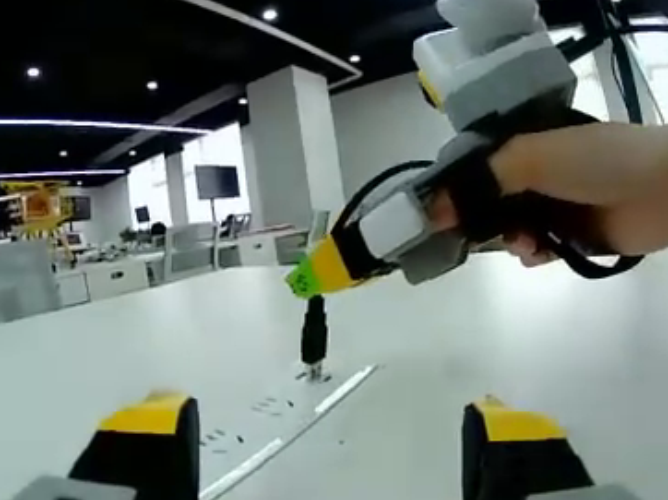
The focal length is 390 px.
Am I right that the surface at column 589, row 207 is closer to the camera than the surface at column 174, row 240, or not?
Yep.
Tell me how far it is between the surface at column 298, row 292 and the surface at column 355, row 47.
Approximately 463.5 centimetres.
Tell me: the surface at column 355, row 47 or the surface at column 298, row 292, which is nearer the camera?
The surface at column 298, row 292.
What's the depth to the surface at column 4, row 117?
Approximately 336.2 centimetres.
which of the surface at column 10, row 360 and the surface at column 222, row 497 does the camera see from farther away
The surface at column 10, row 360.
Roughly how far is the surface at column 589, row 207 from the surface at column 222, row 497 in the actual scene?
Approximately 20.7 centimetres.
